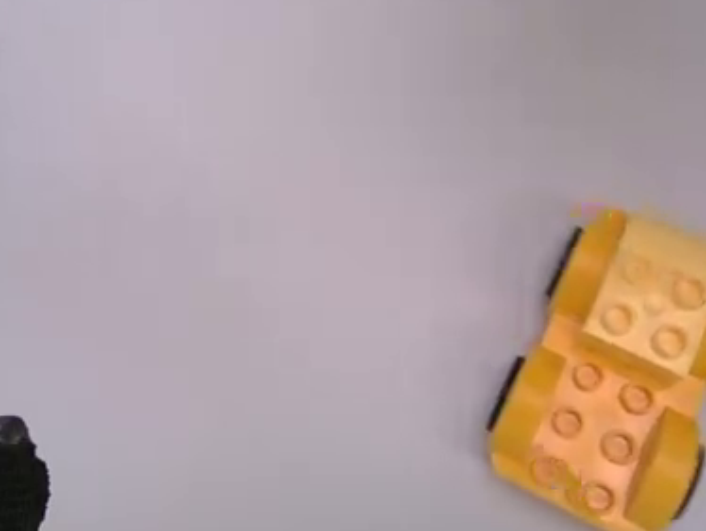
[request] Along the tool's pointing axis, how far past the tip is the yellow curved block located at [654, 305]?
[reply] roughly 11.0 cm
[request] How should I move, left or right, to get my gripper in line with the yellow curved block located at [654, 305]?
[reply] right
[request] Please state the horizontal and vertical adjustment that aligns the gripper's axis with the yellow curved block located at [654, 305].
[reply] right: 7.8 cm; down: 5.2 cm
